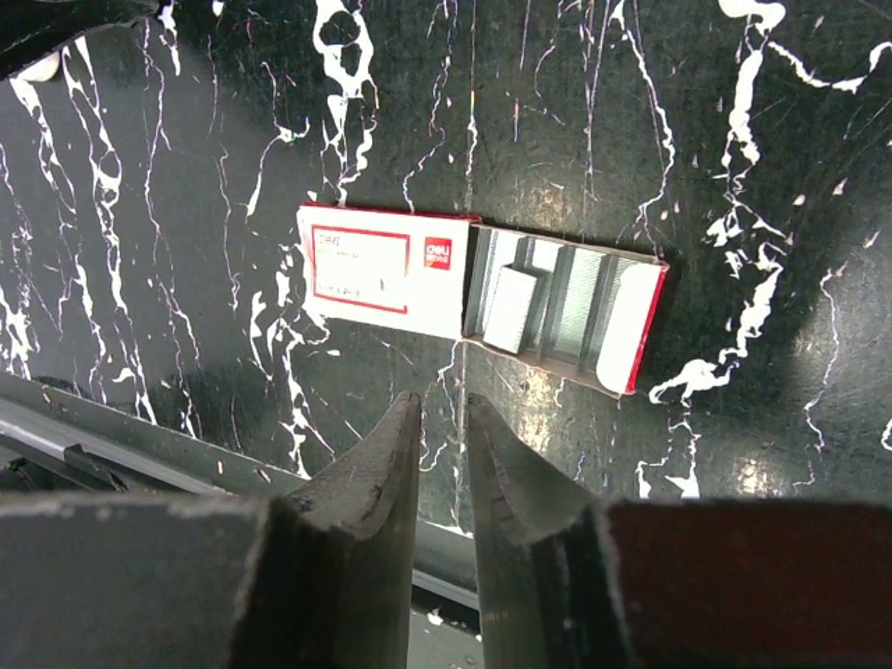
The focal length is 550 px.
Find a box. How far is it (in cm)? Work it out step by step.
Location: (559, 305)
Opposite edges: (455, 339), (486, 226)
Size in pixels = √((486 − 455)² + (339 − 226)²) = 117 px
True size ≈ 3.8 cm
Depth = focal length × true size / size in pixels = 550 × 3.8 / 117 = 17.9 cm
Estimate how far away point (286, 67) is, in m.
0.20
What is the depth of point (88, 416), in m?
0.34
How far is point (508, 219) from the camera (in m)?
0.17
